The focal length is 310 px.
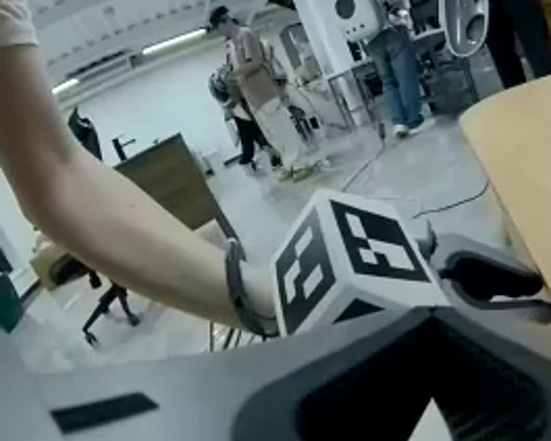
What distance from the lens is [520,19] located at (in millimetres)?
990

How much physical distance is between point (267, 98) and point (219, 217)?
1171mm

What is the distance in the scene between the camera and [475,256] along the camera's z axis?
0.706ft

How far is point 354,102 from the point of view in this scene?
4.024m

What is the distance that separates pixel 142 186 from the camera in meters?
2.030

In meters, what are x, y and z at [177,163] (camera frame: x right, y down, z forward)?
(-0.603, -0.326, 2.054)

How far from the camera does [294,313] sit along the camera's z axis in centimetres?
16.6

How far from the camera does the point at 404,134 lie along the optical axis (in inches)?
98.06

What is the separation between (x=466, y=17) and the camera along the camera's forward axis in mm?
1127

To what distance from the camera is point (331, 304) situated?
13.7 cm

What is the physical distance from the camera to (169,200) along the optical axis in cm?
209.0

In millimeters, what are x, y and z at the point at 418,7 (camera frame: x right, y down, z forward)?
(1641, -2786, 3217)

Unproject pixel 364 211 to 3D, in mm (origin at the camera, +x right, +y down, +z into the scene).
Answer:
(49, -4, 177)
